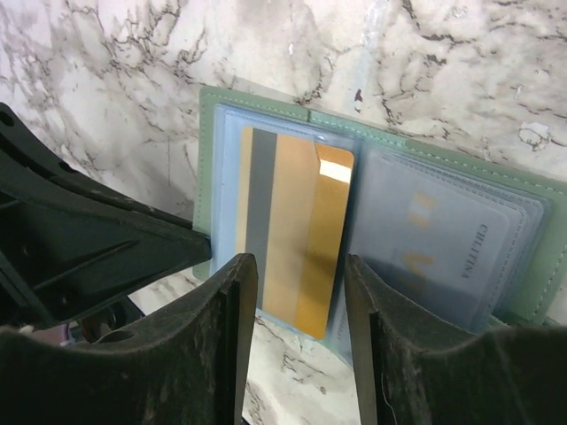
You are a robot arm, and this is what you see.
Input: Depth reading at the spot at (227, 19)? Reply in plain English.
Output: Along the camera's viewing axis, the spot at (227, 19) is 182 mm out.
Input: What's the distance to the spot at (69, 28) from the camera position? Reply in plain English.
Output: From the look of it, the spot at (69, 28) is 298 mm from the camera.
Input: Is the distance from the camera to the spot at (227, 398) greater than the distance to the spot at (295, 282)? Reply YES or NO.
Output: NO.
Input: What depth does the camera see the spot at (383, 141) at? Reply in plain English.
Output: The camera's distance to the spot at (383, 141) comes out to 138 mm.
Input: Measure the straight-line distance from the spot at (39, 196) to the spot at (227, 19). Reply in plain English.
Output: From the spot at (39, 196) to the spot at (227, 19) it is 114 mm.
Input: what is distance between the spot at (227, 398) and the spot at (383, 141)
Reply in plain English.
Output: As the crow flies, the spot at (227, 398) to the spot at (383, 141) is 98 mm.
Input: how far away is the spot at (264, 65) from the camera in this shot
Reply in plain English.
Output: From the viewpoint of this photo, the spot at (264, 65) is 172 mm away.
Input: From this vantage point, how far off is the spot at (39, 196)? Reply in plain English.
Output: The spot at (39, 196) is at a depth of 169 mm.
